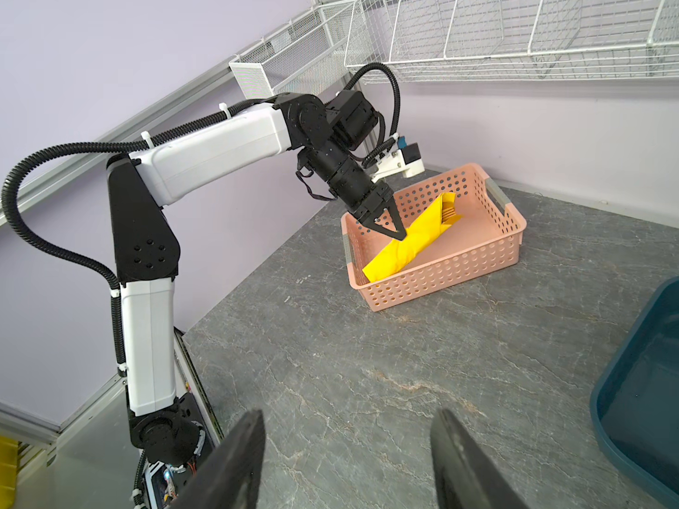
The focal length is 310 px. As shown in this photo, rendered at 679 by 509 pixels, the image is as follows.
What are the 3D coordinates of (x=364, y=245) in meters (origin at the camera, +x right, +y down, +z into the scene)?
(0.058, -0.019, 0.703)

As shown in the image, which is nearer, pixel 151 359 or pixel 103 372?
pixel 151 359

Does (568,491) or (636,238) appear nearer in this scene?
(568,491)

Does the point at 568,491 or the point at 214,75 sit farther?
the point at 214,75

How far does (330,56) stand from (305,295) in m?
0.471

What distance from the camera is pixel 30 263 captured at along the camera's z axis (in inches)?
22.91

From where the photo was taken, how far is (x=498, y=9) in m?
0.489

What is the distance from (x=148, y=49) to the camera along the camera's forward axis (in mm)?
585

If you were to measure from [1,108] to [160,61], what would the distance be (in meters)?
0.253

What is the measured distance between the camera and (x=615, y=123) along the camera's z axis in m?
0.478

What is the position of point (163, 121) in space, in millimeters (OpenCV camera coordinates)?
(-351, -249, 625)

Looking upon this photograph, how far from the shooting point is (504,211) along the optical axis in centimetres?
57.6

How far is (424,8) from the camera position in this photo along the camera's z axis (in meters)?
0.575

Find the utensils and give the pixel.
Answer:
(450, 212)

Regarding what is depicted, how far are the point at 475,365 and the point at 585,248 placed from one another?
0.265m

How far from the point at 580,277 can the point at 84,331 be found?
935mm

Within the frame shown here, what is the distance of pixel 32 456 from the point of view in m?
0.678

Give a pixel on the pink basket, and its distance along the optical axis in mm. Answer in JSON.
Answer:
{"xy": [440, 274], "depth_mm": 526}

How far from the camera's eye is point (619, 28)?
15.76 inches
